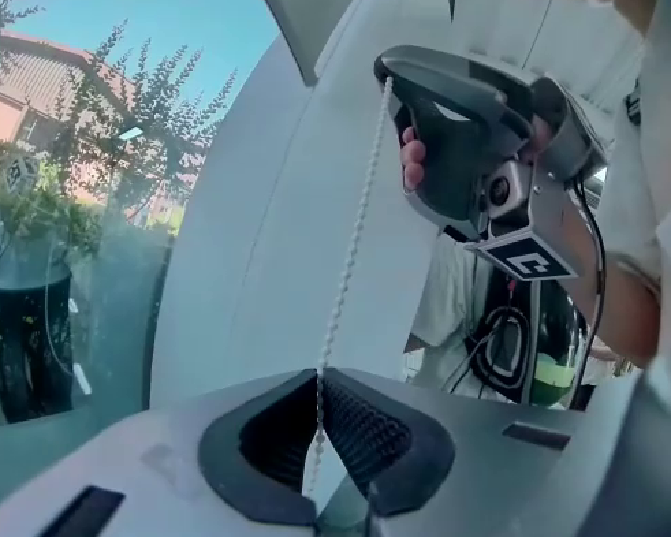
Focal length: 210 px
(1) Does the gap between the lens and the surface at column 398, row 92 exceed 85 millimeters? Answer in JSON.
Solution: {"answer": true}
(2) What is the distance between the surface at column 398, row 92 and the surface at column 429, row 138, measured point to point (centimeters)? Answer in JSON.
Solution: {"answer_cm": 3.9}
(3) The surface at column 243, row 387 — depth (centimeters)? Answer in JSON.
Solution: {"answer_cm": 7.6}
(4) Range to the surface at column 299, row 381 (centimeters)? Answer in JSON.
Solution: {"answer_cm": 8.6}
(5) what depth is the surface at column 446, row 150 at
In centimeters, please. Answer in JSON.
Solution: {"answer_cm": 11.5}
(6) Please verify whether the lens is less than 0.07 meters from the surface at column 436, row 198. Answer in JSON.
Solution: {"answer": false}
